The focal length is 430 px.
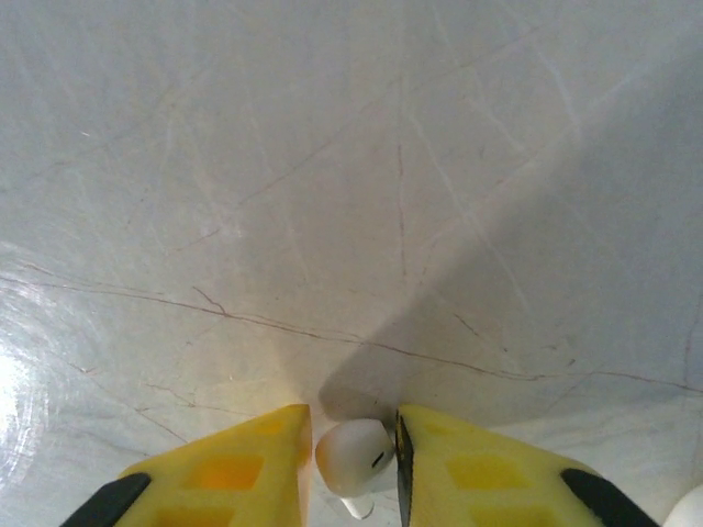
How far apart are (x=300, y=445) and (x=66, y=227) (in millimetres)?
56

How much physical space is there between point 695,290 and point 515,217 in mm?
33

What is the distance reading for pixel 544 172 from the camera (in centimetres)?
6.2

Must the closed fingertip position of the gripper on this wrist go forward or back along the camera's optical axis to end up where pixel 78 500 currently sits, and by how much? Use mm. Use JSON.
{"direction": "forward", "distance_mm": 30}

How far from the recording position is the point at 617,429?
0.286ft

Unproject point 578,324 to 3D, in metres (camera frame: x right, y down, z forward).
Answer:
(0.040, 0.010, 0.075)

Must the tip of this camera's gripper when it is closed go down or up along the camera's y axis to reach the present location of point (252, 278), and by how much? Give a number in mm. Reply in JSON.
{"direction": "up", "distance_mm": 33}

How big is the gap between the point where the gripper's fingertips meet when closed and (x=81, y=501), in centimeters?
9.0

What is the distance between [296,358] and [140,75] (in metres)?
0.055

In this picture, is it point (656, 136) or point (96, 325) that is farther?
point (96, 325)

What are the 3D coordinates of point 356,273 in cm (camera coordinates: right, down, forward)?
(0.2, 0.2, 7.4)

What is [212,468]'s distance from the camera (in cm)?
7.1

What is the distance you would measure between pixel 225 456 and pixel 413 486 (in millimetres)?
31

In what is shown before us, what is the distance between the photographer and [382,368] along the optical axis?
8.5 centimetres

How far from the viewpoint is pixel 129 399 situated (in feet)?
0.319

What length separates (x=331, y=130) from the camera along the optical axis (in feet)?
0.201

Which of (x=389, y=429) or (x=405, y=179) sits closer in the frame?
(x=405, y=179)

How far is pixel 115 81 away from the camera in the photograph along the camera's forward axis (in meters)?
0.061

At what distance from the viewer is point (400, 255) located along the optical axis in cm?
7.1

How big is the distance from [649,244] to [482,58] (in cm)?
3.9

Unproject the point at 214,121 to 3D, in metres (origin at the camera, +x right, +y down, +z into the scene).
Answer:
(-0.019, -0.021, 0.062)

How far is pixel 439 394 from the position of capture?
8.7cm

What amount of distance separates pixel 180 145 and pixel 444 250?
4.4 centimetres

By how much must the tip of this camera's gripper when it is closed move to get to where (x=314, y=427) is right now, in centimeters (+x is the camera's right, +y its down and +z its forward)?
(-0.9, 0.1, 0.3)
